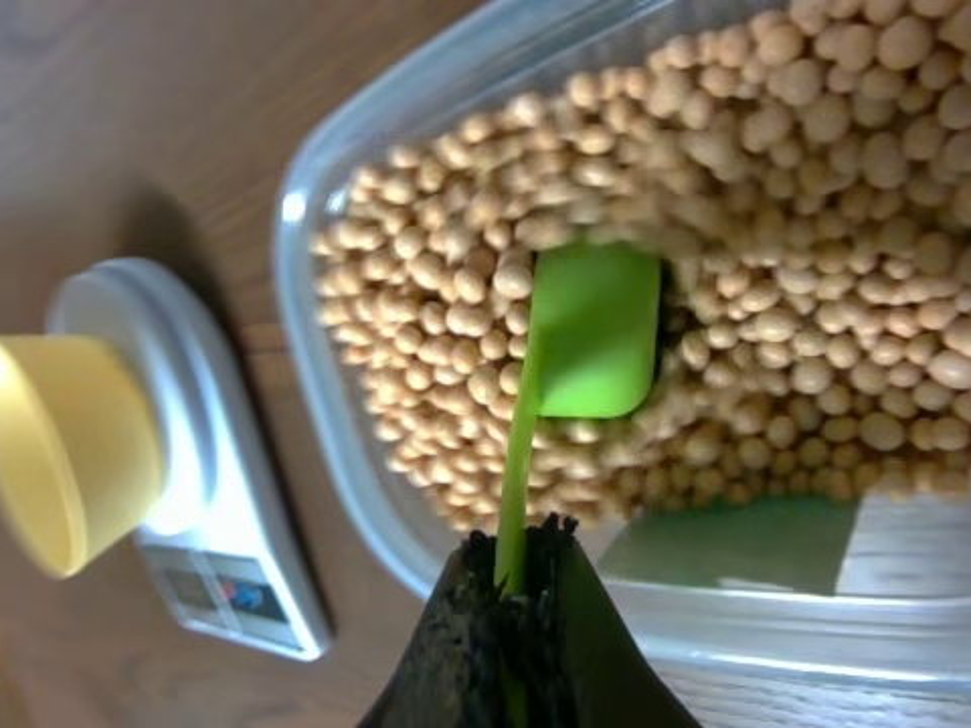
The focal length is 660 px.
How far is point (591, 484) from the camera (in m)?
0.151
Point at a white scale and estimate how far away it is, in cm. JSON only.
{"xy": [215, 538], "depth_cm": 33.9}
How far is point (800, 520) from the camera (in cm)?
12.8
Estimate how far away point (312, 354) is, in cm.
16.3
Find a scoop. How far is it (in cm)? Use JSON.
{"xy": [593, 306], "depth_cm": 12.8}
